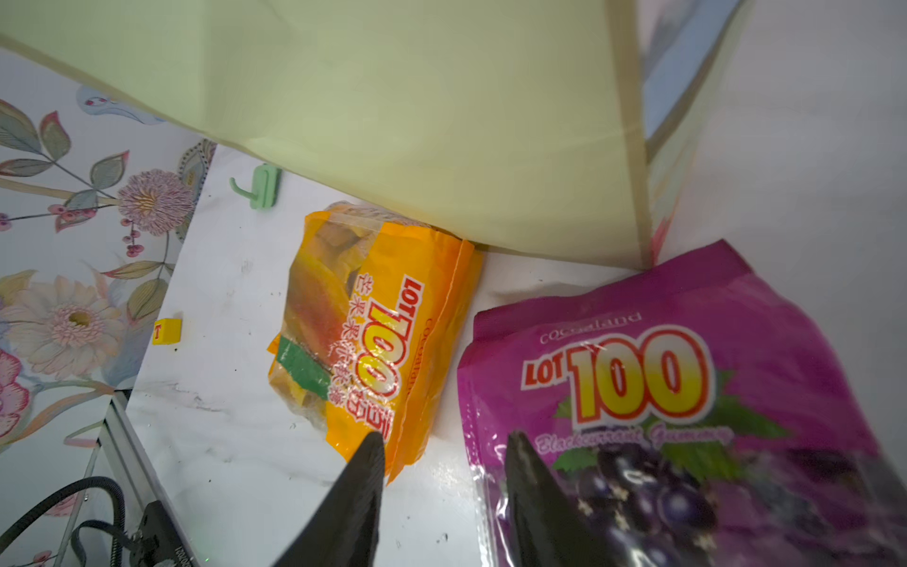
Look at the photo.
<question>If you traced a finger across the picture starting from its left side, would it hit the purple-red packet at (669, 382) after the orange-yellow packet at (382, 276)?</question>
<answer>yes</answer>
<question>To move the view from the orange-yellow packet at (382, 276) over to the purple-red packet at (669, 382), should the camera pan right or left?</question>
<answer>right</answer>
